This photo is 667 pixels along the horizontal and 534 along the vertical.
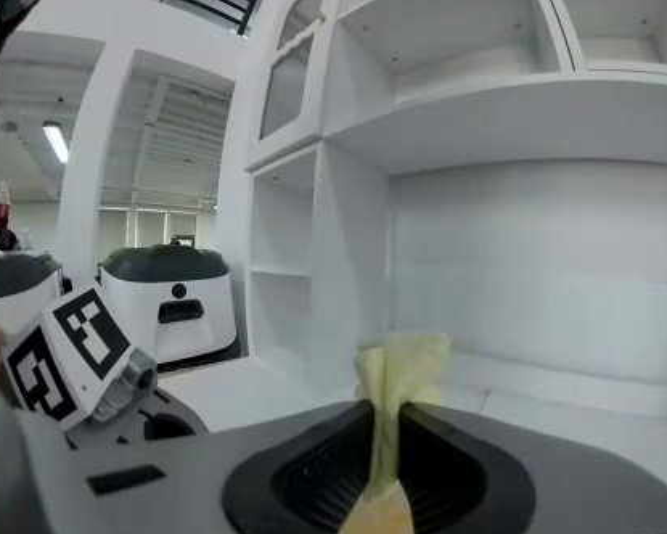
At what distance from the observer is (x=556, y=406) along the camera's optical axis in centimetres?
29.0

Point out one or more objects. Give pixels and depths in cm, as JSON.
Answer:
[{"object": "cloth", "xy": [397, 365], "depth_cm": 9.9}]

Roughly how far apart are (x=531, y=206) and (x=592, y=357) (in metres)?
0.336

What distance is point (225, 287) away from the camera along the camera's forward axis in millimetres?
1028

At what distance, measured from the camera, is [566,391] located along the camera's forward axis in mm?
293

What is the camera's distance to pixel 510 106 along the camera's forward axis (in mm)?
249

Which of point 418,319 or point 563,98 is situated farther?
point 418,319

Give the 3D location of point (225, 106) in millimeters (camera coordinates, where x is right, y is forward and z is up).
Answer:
(-1282, 2503, 1806)

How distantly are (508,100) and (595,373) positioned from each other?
0.513 metres

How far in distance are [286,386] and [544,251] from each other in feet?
2.026

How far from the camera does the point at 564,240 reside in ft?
1.107

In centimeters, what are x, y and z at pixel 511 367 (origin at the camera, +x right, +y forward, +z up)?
(35.8, 38.2, -20.6)

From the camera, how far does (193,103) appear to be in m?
2.357

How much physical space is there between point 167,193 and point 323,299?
5493 millimetres

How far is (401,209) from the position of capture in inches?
24.28

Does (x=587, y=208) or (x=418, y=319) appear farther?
(x=418, y=319)

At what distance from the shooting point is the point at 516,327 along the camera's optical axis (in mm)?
399

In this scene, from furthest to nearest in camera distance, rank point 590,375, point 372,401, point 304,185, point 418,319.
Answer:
point 304,185
point 418,319
point 590,375
point 372,401
